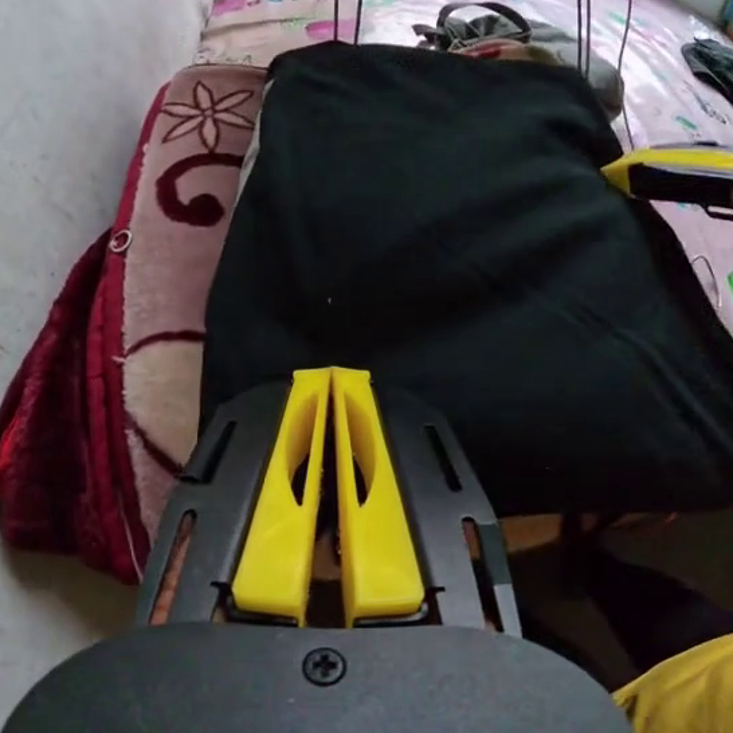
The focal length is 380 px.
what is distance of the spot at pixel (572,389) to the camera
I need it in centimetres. About 17.2 centimetres
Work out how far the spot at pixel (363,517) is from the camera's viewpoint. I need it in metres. About 0.076 metres
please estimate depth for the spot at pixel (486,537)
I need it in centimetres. About 7.4 centimetres
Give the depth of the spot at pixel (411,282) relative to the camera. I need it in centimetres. About 18.9 centimetres
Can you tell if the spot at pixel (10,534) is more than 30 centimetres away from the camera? No
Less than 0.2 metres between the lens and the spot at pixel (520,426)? Yes
